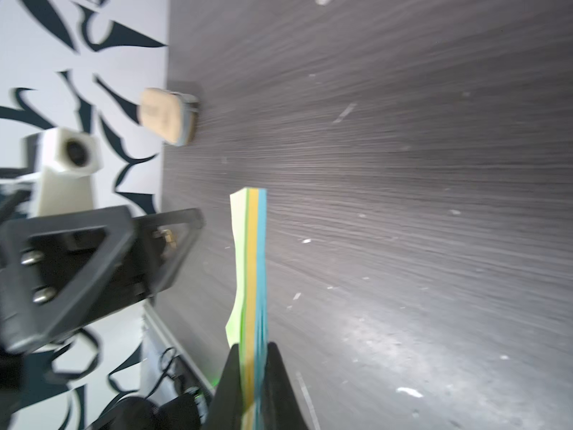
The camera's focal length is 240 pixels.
[INFO] pixel column 251, row 121 depth value (centimetres): 30.4
[INFO] pixel column 18, row 33 camera range (centimetres): 37.2
[INFO] pixel column 295, row 40 camera range (centimetres): 25.7
